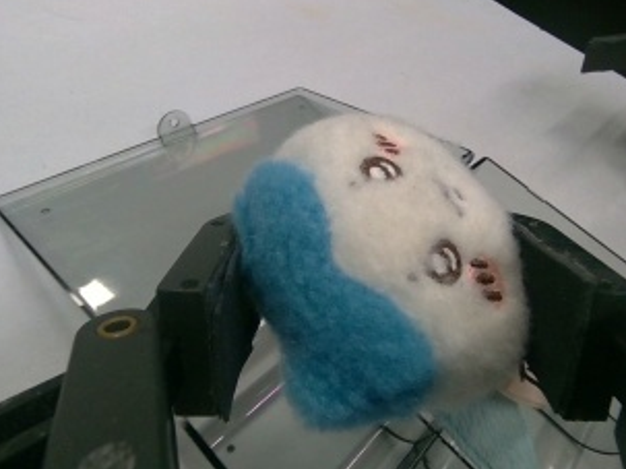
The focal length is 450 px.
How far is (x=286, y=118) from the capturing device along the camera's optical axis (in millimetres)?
275

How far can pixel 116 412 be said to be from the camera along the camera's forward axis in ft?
0.175

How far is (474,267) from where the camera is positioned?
0.242ft

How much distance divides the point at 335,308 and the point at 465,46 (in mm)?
407

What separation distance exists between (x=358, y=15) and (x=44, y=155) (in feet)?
0.946

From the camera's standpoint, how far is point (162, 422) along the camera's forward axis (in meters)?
0.052

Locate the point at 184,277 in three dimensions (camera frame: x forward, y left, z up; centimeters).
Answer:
(7.4, 2.1, -0.7)

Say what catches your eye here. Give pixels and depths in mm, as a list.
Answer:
- plush toy (385,277): 69 mm

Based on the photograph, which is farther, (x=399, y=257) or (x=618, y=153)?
(x=618, y=153)

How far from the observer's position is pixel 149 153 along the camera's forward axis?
231 millimetres

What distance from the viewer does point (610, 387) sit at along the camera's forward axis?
72 millimetres

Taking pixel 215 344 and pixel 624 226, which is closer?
pixel 215 344

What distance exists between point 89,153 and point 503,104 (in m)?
0.299

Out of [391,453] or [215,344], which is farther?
[391,453]

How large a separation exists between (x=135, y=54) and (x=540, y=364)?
285 millimetres

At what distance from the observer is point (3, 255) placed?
0.586 ft

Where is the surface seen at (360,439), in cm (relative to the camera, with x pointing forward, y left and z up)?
(16.2, -1.7, -7.5)

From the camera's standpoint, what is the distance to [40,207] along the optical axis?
19.6 cm
